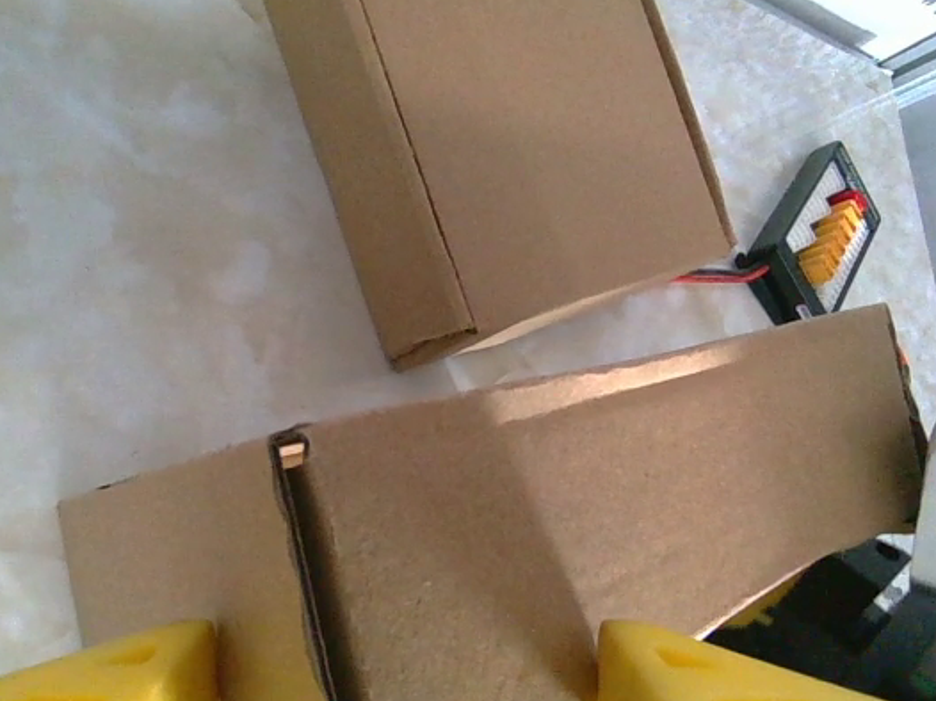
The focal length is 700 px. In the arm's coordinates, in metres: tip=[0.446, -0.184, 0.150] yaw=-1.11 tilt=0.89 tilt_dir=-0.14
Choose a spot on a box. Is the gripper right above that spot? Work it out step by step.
Box: pixel (500, 116)
Going straight down, the gripper lands at: (405, 658)
Offset right in the picture ≈ 0.089 m
Offset up in the picture ≈ 0.163 m
Picture right, in the arm's axes = (cos(yaw), sin(yaw)) = (cos(-1.11), sin(-1.11)) = (0.445, -0.896)
Picture up, in the arm's axes = (-sin(yaw), cos(yaw)) = (0.896, 0.445)
Move = offset right · picture right + offset up · picture up = 0.089 · (0.445, -0.896) + 0.163 · (0.896, 0.445) = (0.186, -0.007) m
New position = tip + move = (0.446, -0.184) + (0.186, -0.007) = (0.632, -0.191) m
Length of the move = √(0.186² + (-0.007)²) = 0.186 m
Lined up (within 0.02 m)? 0.186 ≥ 0.02, so no
